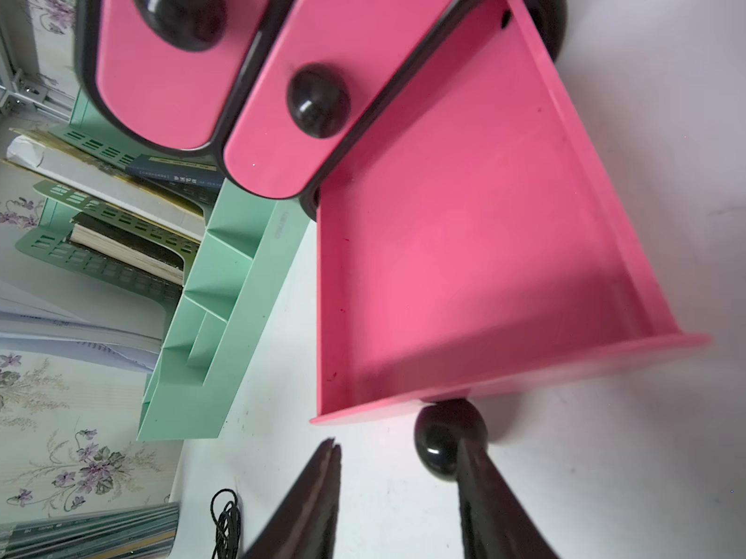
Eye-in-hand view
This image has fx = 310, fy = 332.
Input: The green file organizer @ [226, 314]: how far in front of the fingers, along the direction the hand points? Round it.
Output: That'd be 27 cm.
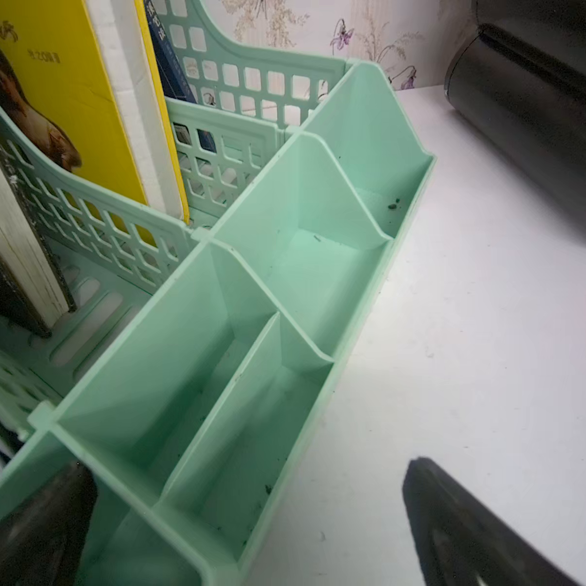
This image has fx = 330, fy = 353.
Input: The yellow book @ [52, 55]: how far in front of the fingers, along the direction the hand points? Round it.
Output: That'd be 14 cm.
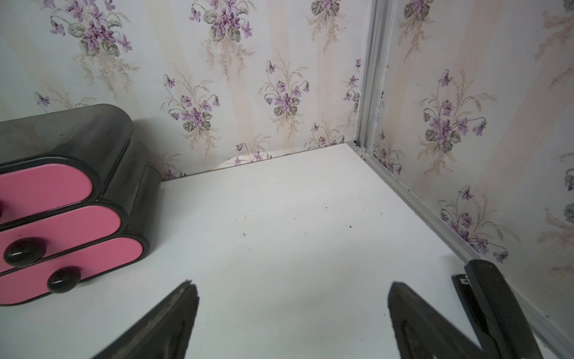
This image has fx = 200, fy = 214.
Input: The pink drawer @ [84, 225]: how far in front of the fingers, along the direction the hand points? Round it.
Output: That'd be 14 cm.
